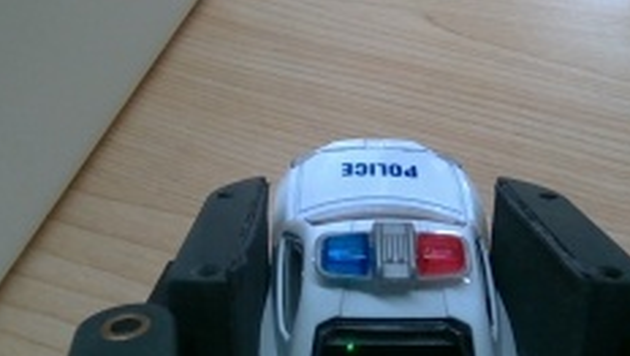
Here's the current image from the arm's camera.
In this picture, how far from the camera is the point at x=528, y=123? 17.8 cm.
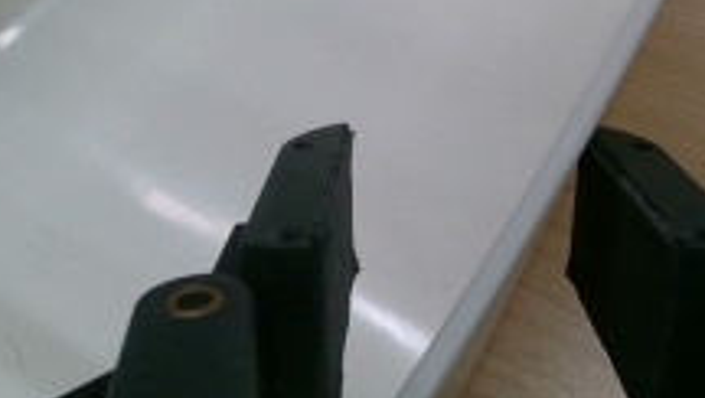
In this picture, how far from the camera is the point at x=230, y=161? 19.9 cm.
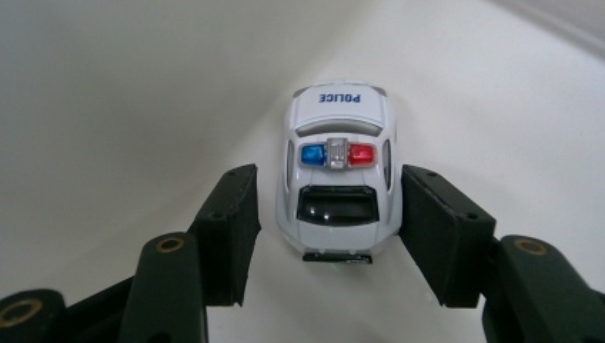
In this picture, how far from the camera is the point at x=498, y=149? 11.9 cm.
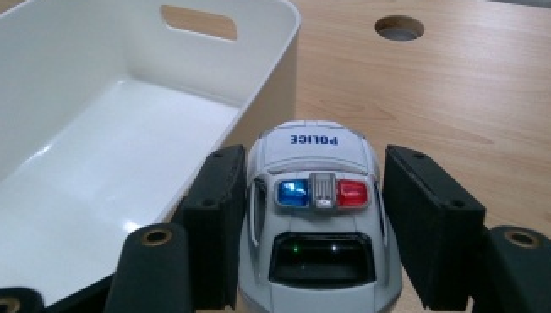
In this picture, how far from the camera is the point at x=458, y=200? 7.2 cm.
